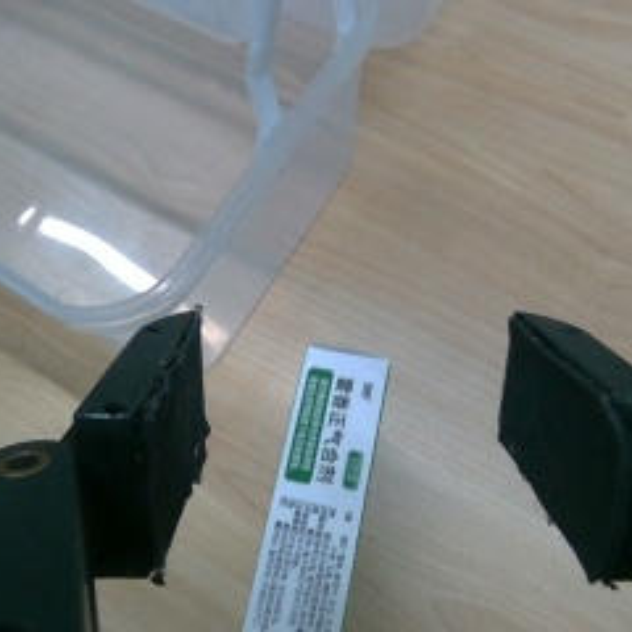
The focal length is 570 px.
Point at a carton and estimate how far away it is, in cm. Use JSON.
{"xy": [322, 496], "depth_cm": 16.9}
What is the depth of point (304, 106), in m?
0.211
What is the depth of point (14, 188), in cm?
32.2
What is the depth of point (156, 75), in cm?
34.7
